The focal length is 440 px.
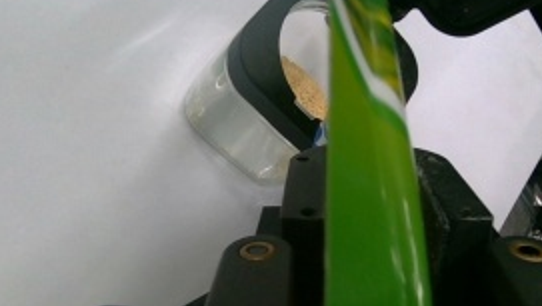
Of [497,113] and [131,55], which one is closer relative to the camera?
[131,55]

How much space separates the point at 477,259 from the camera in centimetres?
7.7

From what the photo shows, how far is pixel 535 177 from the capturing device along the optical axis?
1415mm

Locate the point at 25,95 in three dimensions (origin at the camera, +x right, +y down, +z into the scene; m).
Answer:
(-0.106, -0.025, 0.204)

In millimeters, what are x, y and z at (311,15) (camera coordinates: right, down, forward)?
(26, -87, 280)

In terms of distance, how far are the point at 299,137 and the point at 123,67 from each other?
0.10 m

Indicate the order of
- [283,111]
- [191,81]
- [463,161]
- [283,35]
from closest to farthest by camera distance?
1. [283,111]
2. [191,81]
3. [283,35]
4. [463,161]

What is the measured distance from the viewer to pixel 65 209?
20.3cm

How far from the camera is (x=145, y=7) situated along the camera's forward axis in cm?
23.5

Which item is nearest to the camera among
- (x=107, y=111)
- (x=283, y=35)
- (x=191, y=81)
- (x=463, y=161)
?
(x=107, y=111)

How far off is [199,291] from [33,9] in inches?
5.97

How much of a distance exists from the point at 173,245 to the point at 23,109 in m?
0.09

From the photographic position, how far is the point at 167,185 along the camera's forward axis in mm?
223

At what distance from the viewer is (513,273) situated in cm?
6.5

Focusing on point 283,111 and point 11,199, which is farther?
point 11,199

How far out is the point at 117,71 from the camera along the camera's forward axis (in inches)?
8.78

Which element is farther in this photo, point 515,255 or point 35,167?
point 35,167

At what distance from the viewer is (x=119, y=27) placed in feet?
0.74

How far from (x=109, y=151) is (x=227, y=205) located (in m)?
0.06

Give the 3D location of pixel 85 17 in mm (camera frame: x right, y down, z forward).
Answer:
(-87, -64, 221)

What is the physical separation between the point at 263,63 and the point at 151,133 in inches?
3.37

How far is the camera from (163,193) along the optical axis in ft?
0.73

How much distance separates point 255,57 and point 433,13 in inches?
3.46
